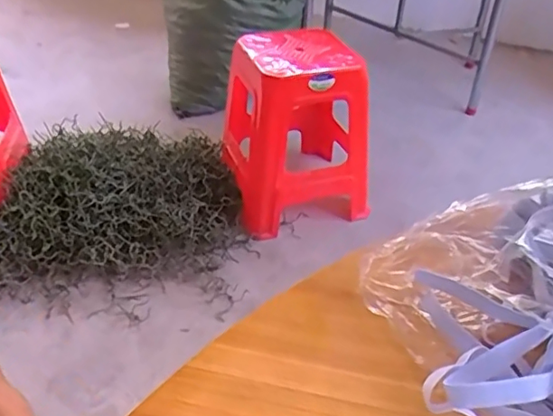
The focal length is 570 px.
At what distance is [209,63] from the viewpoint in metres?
2.091

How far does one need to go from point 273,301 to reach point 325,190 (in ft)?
4.120

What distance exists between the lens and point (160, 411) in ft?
1.023

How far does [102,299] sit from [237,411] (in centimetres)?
112.6

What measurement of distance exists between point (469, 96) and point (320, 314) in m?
2.047

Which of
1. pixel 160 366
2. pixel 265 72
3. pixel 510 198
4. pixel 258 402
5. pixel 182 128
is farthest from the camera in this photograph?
pixel 182 128

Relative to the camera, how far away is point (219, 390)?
32.2 cm

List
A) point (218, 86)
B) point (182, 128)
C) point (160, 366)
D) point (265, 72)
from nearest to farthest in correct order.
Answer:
1. point (160, 366)
2. point (265, 72)
3. point (218, 86)
4. point (182, 128)

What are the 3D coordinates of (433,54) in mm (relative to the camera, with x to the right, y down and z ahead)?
(645, -630, 2332)

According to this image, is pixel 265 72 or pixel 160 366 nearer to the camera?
pixel 160 366

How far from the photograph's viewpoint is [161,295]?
4.586 feet

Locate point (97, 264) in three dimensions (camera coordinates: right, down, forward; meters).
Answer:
(-0.446, 0.141, 1.411)

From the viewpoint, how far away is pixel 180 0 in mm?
2117

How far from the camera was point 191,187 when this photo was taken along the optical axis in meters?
1.582

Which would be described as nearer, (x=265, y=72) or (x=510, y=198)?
(x=510, y=198)

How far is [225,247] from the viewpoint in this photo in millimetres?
1539

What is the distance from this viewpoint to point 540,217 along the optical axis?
352 mm

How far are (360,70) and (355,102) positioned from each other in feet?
0.270

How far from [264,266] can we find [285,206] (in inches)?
7.27

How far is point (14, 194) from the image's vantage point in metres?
1.450

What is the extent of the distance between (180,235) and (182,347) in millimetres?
320

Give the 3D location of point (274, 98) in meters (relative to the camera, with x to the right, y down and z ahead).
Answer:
(-0.006, -0.277, 1.428)

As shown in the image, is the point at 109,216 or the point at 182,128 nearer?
the point at 109,216
